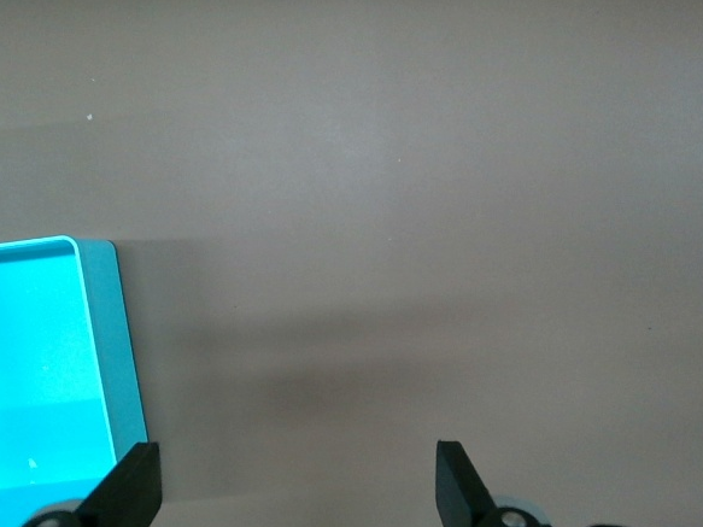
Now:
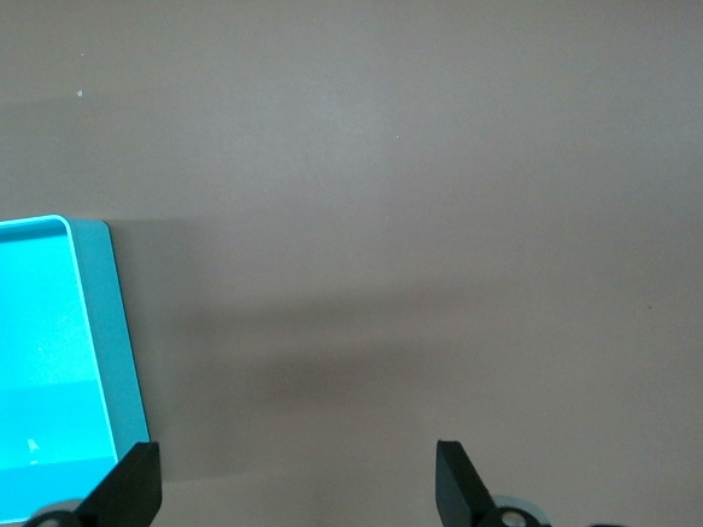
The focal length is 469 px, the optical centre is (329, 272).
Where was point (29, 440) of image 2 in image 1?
[30, 460]
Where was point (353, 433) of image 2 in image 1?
[355, 452]
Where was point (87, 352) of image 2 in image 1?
[91, 371]
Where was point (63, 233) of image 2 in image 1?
[70, 253]
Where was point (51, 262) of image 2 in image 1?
[58, 281]
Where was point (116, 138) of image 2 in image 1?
[124, 160]
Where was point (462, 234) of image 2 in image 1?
[462, 254]
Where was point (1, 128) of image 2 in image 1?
[12, 150]
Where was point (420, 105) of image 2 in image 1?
[420, 129]
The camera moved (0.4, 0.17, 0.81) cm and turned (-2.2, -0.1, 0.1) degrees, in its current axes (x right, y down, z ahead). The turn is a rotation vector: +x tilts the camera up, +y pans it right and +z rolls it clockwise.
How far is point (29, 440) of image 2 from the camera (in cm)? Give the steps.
Same point in image 1: (30, 460)
Lens distortion: small
Corrected for the turn = (30, 460) rotated by (2.2, 0.1, -0.1) degrees = (36, 440)
Parallax in x = 36 - 29 = 7 px, too small to triangulate
Depth: about 59.7 cm
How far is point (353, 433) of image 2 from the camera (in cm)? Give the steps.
Same point in image 1: (355, 452)
Lens distortion: small
Corrected for the turn = (355, 452) rotated by (2.2, 0.1, -0.1) degrees = (356, 432)
Parallax in x = 356 - 353 = 3 px, too small to triangulate
Depth: about 59.9 cm
